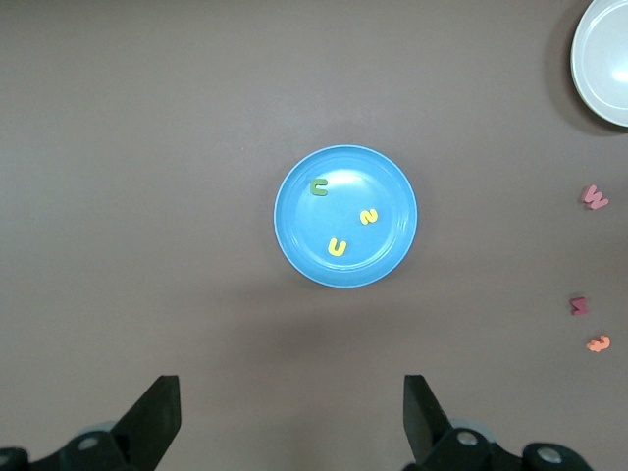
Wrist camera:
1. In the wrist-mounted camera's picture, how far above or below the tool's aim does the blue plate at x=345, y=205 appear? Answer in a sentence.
In the tool frame, the up-or-down offset from the tool line to the blue plate is 0.077 metres up.
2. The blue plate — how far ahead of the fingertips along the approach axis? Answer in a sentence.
Moving straight along its axis, the tool tip reaches the level of the blue plate after 0.384 metres.
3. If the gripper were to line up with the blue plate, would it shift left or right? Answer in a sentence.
Horizontally, the blue plate is offset from the gripper to the right.
